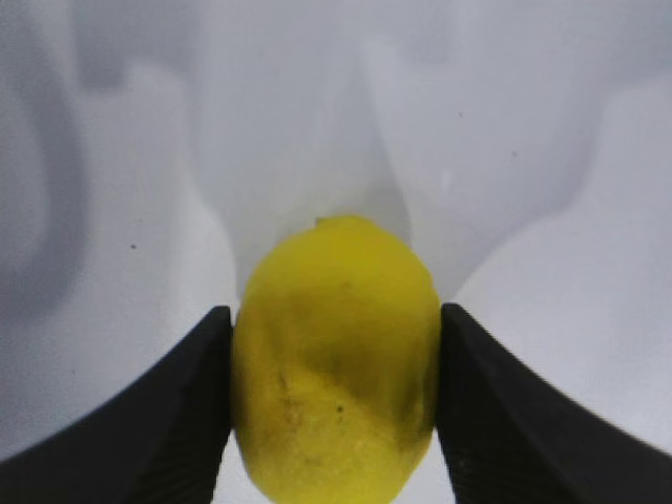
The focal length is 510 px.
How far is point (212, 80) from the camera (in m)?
0.12
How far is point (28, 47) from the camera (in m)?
0.12
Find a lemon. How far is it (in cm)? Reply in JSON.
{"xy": [333, 357], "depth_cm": 9.9}
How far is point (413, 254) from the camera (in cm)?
12.6
